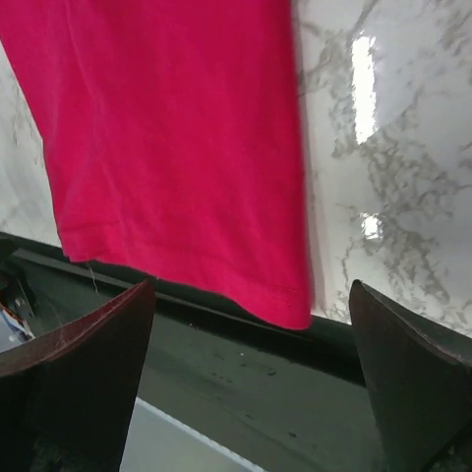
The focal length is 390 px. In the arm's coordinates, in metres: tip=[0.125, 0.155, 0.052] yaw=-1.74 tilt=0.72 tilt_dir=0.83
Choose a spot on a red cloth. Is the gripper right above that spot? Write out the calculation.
Red cloth: at (162, 100)
Where the gripper would land: (297, 253)
Gap right in the picture: about -0.078 m
Gap up in the picture: about 0.060 m
Picture right, in the arm's axes = (cos(yaw), sin(yaw)) = (cos(-1.74), sin(-1.74)) = (-0.168, -0.986)
Picture up, in the arm's axes = (-sin(yaw), cos(yaw)) = (0.986, -0.168)
Move = gap right * picture right + gap up * picture up = -0.078 * (-0.168, -0.986) + 0.060 * (0.986, -0.168) = (0.072, 0.067) m
Goal = tip + move = (0.125, 0.155) + (0.072, 0.067) = (0.197, 0.222) m
Distance to move = sqrt(0.072^2 + 0.067^2) = 0.098 m
Lined up (within 0.02 m)? 0.098 >= 0.02, so no
